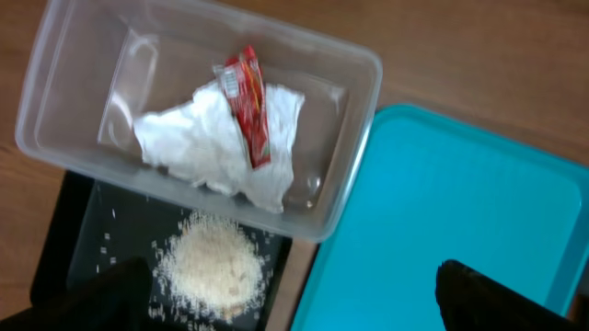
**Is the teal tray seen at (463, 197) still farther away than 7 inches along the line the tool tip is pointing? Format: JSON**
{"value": true}

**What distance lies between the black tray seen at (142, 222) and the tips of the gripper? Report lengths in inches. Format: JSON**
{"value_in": 13.4}

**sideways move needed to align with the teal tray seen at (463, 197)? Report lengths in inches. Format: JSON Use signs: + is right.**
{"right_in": 8.2}

